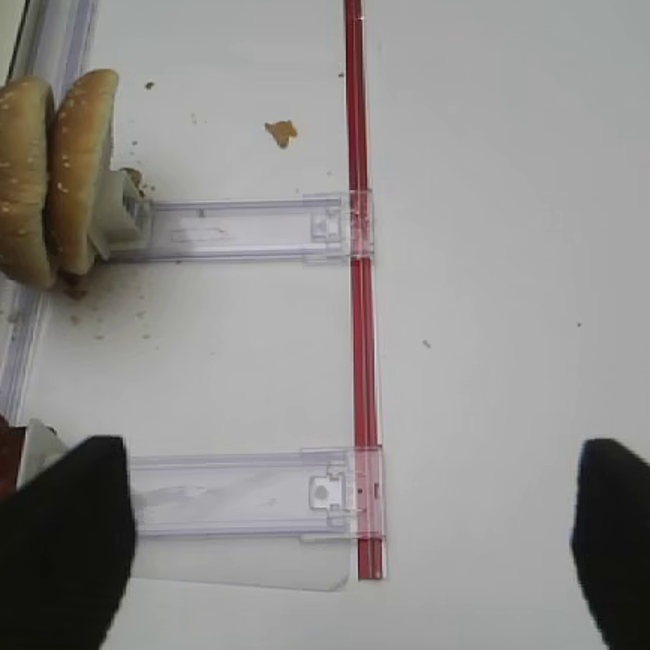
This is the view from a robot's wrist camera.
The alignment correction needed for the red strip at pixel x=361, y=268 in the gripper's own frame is 0.5 cm right and 5.1 cm down.
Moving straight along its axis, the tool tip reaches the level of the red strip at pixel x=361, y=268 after 24.8 cm.
